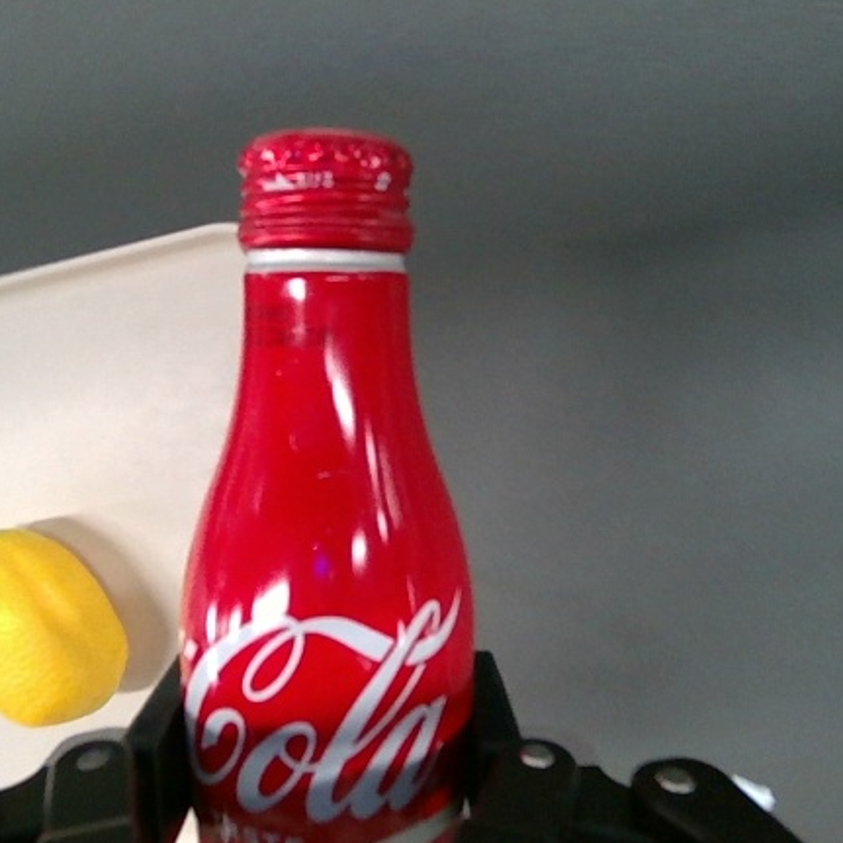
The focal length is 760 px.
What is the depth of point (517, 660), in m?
0.305
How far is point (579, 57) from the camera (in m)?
0.274
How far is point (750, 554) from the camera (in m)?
0.293
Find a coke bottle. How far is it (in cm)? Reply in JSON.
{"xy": [327, 599], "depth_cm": 11.8}
